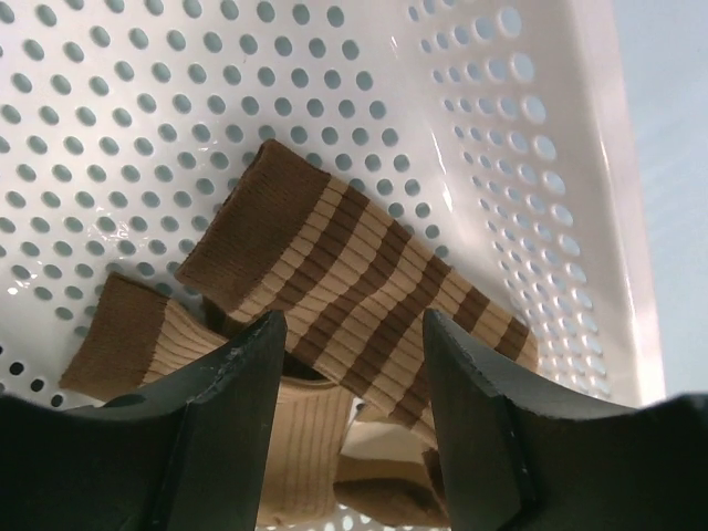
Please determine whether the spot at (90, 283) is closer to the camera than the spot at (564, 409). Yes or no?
No.
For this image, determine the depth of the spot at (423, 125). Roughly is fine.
0.17m.
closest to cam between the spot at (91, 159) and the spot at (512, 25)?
The spot at (512, 25).
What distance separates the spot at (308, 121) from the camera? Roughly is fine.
0.16m.
